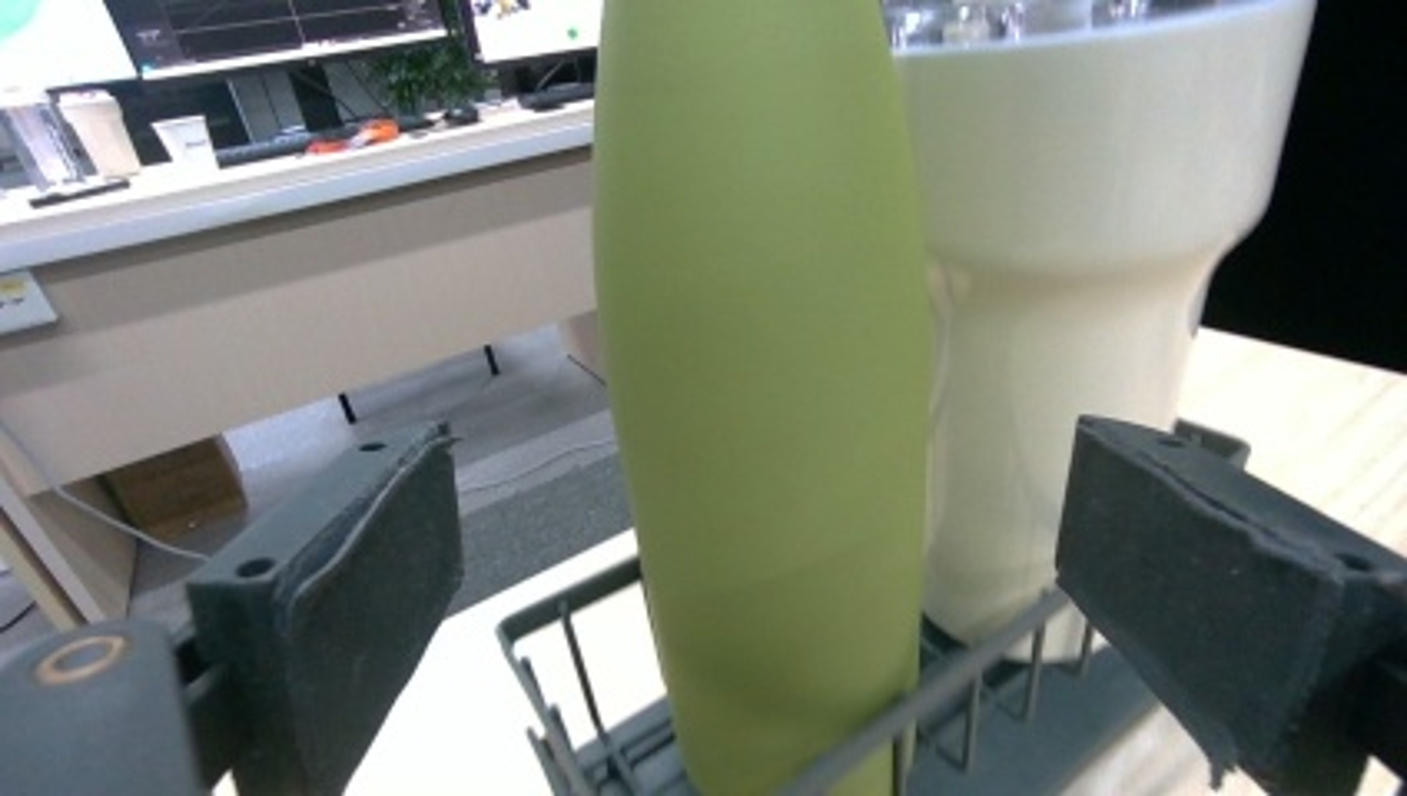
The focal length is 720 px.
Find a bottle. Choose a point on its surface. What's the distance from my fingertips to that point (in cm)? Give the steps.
Where the fingertips would meet: at (764, 446), depth ≈ 11.4 cm
Bottle: at (764, 306), depth ≈ 11.8 cm
Forward = object depth - fingertip depth = 11.8 - 11.4 = 0.4 cm
Right of the fingertips ≈ 0.0 cm
Down from the fingertips ≈ -2.2 cm
Total distance = sqrt(forward^2 + right^2 + down^2) = sqrt(0.4^2 + 0.0^2 + (-2.2)^2) = 2.2 cm
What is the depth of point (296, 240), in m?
1.234
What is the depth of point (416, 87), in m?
3.215
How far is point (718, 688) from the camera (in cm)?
16.3
